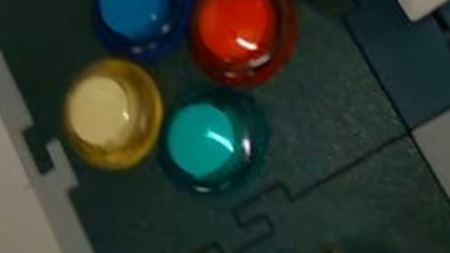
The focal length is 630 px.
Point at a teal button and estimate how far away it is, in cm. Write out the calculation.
Location: (202, 141)
Opposite edges: (176, 113), (227, 164)
Apparent size = sqrt((227 - 176)^2 + (164 - 113)^2) = 72 px
True size: about 2.0 cm
Distance = focal length * true size / apparent size = 630 * 2.0 / 72 = 17.5 cm
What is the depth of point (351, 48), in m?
0.175
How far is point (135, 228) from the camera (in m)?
0.191
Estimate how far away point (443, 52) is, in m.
0.168
